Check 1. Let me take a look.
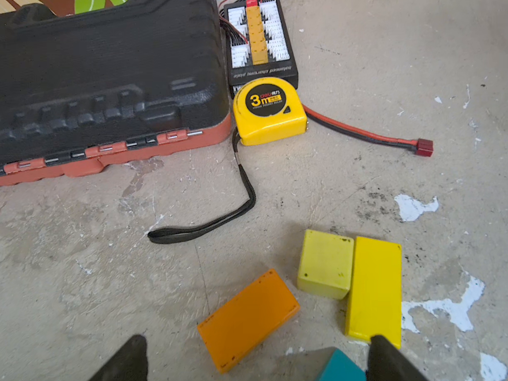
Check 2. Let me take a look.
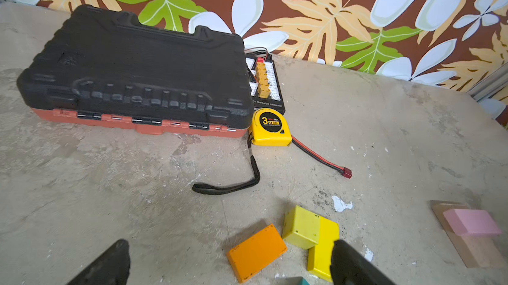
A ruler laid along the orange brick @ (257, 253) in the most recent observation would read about 5.9 centimeters.
